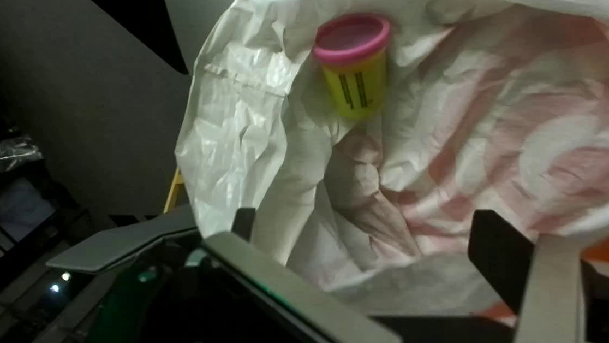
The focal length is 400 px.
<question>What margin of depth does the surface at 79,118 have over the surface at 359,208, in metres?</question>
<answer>2.574</answer>
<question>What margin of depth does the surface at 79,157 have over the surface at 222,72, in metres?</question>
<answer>3.104</answer>
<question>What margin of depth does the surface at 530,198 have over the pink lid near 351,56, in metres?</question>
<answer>0.051</answer>
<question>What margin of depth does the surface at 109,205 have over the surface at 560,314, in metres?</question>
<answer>3.609</answer>
